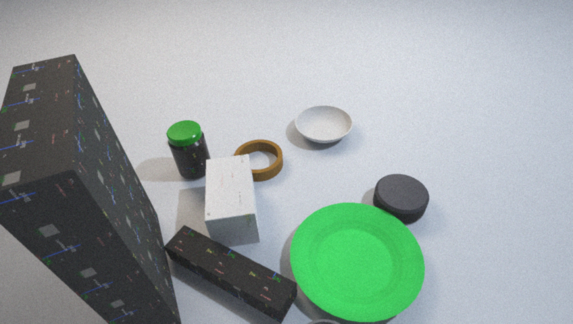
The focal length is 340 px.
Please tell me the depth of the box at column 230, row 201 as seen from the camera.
49.0 cm

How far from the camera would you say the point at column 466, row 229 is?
52.6 cm

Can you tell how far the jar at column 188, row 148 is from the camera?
57.2 cm

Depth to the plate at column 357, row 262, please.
48.9 cm

